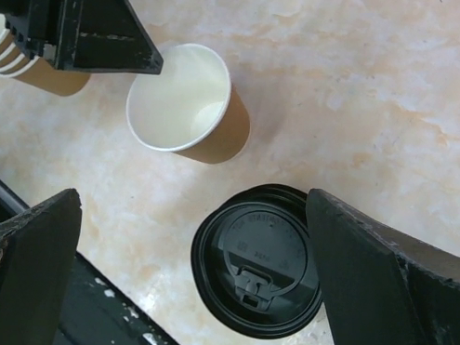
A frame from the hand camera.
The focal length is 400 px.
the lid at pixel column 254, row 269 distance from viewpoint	27 centimeters.
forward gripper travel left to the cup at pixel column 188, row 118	19 centimeters.
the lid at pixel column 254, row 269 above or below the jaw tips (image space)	Below.
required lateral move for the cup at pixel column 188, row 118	Left.
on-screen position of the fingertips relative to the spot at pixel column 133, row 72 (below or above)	Below.
